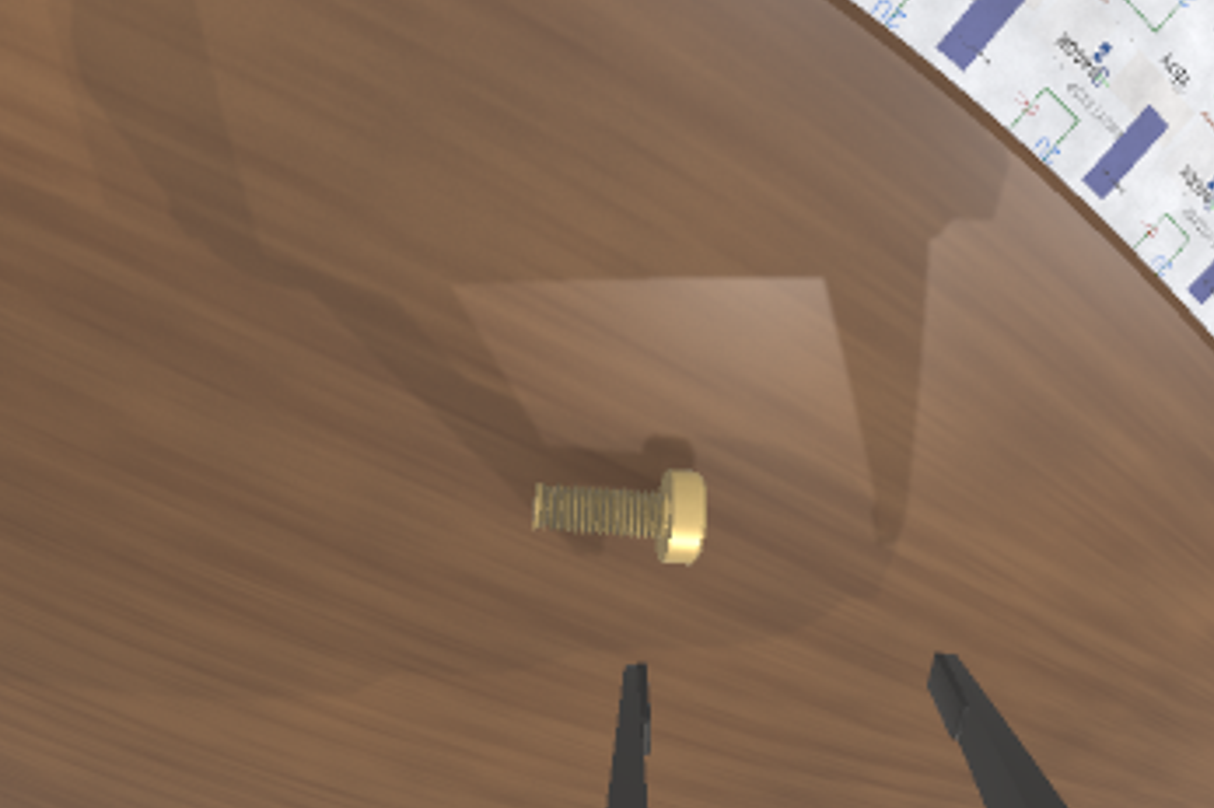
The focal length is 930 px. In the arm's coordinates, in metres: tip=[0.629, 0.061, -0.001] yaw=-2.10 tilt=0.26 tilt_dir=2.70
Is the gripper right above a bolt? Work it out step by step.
Bolt: pixel (634, 512)
Where the gripper would land: (770, 570)
Offset right in the picture ≈ -0.027 m
Offset up in the picture ≈ 0.024 m
Picture right, in the arm's axes = (cos(yaw), sin(yaw)) = (cos(-2.10), sin(-2.10)) = (-0.505, -0.863)
Picture up, in the arm's axes = (-sin(yaw), cos(yaw)) = (0.863, -0.505)
Move = offset right × picture right + offset up × picture up = -0.027 × (-0.505, -0.863) + 0.024 × (0.863, -0.505) = (0.034, 0.011) m
Goal = tip + move = (0.629, 0.061) + (0.034, 0.011) = (0.663, 0.072) m
Distance to move = √(0.034² + 0.011²) = 0.036 m
Lined up (within 0.02 m)? 0.036 ≥ 0.02, so no
